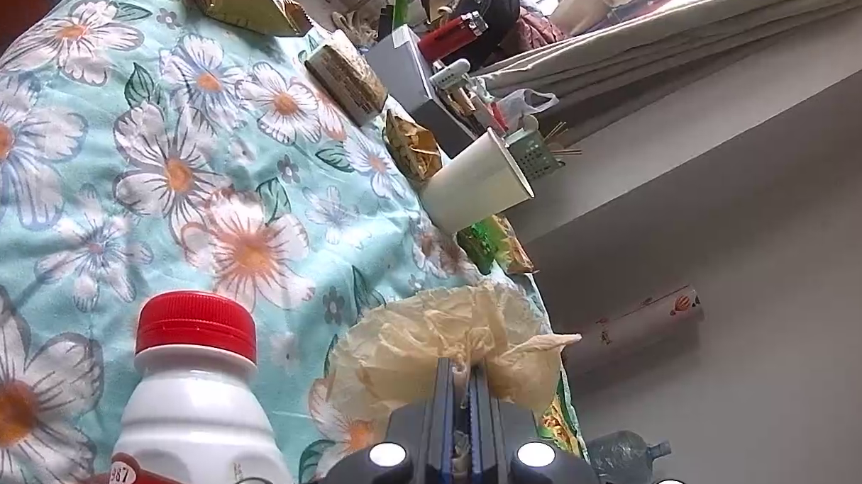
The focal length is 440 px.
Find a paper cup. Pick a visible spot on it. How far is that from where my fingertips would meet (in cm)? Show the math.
Where the fingertips would meet: pixel (463, 377), depth: about 13.1 cm
Paper cup: pixel (482, 183), depth: about 36.0 cm
Ahead = object depth - fingertip depth = 36.0 - 13.1 = 22.9 cm
Right of the fingertips: about 1.5 cm
Down from the fingertips: about -10.2 cm
Distance = sqrt(ahead^2 + right^2 + down^2) = sqrt(22.9^2 + 1.5^2 + (-10.2)^2) = 25.1 cm
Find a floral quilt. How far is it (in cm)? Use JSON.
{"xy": [142, 147], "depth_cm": 14.2}
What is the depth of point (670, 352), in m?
1.70
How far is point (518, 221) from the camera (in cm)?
154.7
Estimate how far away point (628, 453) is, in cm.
143.8
